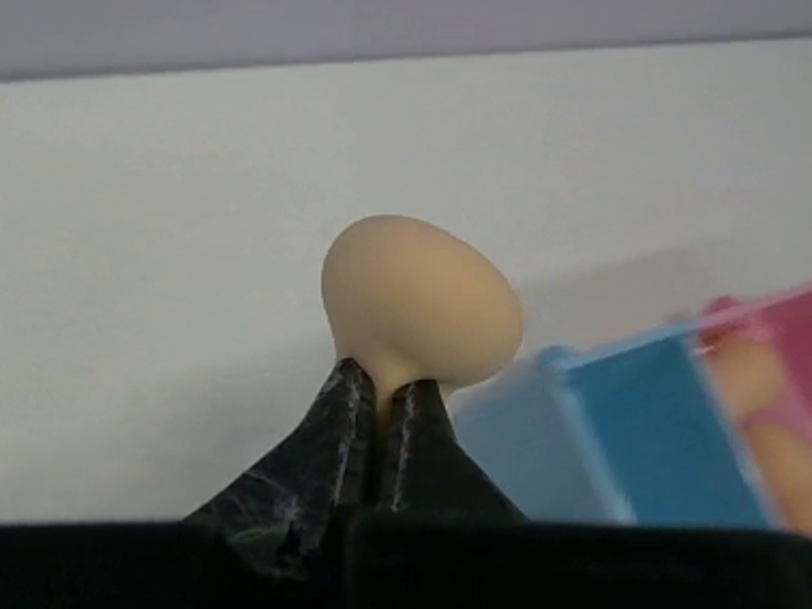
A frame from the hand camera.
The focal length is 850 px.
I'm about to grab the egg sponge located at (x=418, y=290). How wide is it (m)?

0.030 meters

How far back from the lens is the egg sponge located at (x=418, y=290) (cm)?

13.4 centimeters

